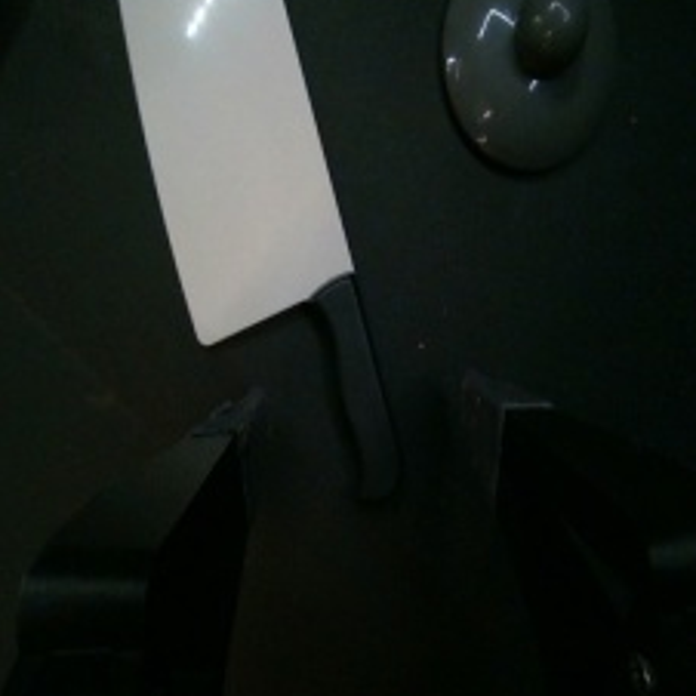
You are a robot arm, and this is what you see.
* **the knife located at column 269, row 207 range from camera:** 15.5 cm
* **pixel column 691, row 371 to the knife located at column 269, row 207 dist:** 14.4 cm
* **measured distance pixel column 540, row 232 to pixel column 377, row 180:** 5.4 cm
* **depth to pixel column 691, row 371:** 15.9 cm
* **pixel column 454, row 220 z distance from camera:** 15.6 cm
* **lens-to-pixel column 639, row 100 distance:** 15.6 cm
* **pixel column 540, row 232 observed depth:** 15.7 cm
